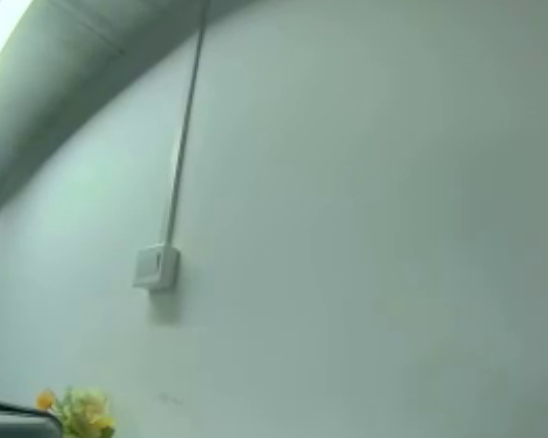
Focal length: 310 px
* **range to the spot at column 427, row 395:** 32.9 cm
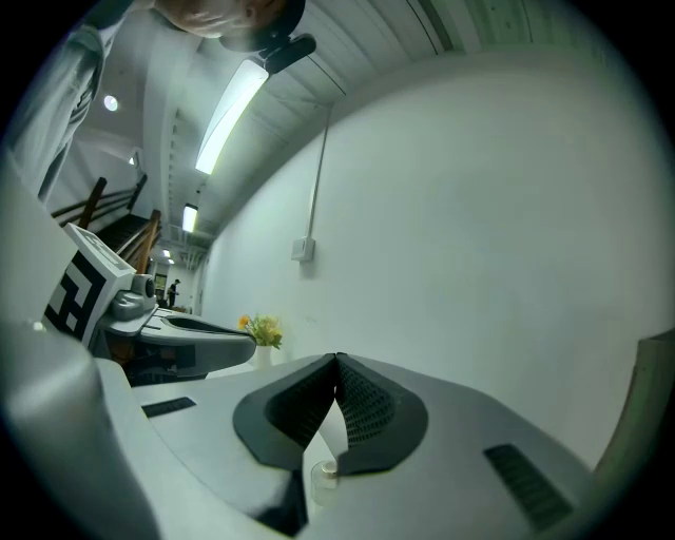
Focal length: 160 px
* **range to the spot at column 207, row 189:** 180.1 cm
